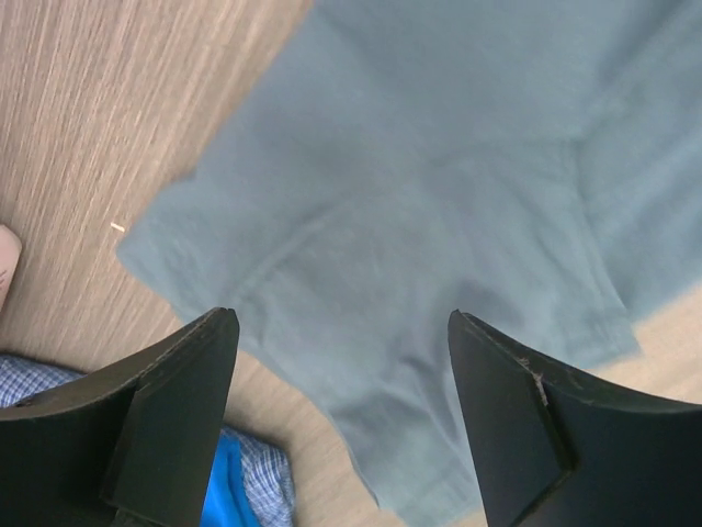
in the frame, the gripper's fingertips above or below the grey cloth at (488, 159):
below
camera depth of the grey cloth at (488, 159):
20 cm
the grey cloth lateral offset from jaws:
right: 7 cm
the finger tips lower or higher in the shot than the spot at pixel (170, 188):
lower
